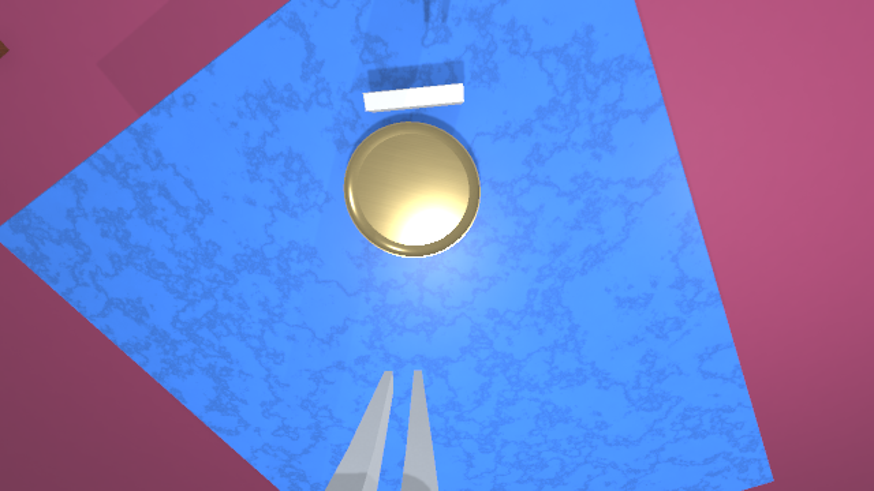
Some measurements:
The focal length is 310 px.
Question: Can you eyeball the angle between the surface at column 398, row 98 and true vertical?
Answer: ~90°

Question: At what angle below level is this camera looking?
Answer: ~69°

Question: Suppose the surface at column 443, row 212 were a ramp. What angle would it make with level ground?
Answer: ~0°

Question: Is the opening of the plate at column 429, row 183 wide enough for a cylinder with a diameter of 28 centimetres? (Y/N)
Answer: N

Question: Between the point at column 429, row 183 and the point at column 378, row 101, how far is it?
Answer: ~11 centimetres

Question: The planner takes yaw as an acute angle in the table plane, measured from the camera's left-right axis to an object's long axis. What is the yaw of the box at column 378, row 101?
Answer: ~5°

